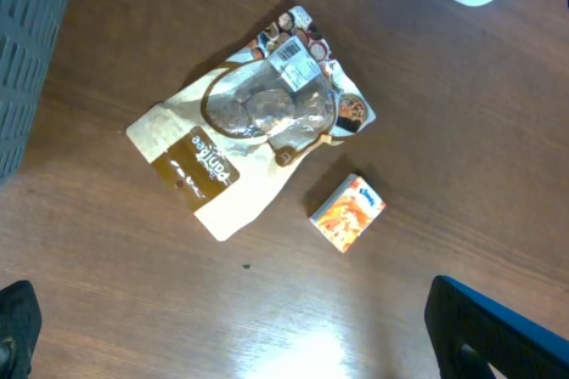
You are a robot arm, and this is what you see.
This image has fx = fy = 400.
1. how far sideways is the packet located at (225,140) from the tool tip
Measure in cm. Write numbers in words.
One centimetre to the left
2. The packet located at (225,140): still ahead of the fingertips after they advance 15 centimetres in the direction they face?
Yes
